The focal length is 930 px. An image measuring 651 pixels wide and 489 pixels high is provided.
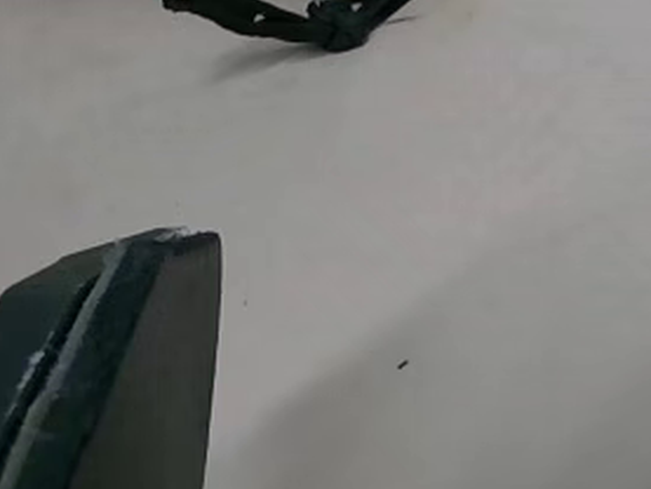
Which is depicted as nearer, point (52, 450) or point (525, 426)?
point (52, 450)

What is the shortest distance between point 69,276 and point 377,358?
9.6cm

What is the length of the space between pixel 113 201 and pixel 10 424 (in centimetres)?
14.0

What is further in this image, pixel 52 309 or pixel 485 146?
pixel 485 146

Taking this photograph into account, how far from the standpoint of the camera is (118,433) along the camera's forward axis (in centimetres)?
6.9

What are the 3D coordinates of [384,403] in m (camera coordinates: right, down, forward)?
(0.010, 0.027, 0.162)

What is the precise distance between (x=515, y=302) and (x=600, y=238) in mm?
23

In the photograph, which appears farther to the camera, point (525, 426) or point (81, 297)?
point (525, 426)

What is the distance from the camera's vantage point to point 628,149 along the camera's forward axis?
19.0 cm

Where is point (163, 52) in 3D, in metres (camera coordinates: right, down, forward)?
(-0.039, -0.047, 0.228)

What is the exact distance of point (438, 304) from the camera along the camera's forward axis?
17.3 centimetres

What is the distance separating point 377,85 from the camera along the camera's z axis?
0.21 meters

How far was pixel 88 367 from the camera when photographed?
0.224 feet

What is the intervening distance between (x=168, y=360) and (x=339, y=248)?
105mm

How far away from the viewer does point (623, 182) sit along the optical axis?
0.18 m

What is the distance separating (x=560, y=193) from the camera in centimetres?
18.5

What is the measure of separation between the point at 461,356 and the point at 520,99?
0.07 meters

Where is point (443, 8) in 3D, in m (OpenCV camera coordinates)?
(0.029, -0.059, 0.227)

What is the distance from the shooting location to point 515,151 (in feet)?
0.64

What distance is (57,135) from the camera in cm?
21.5

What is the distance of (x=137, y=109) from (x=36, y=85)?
1.13 inches
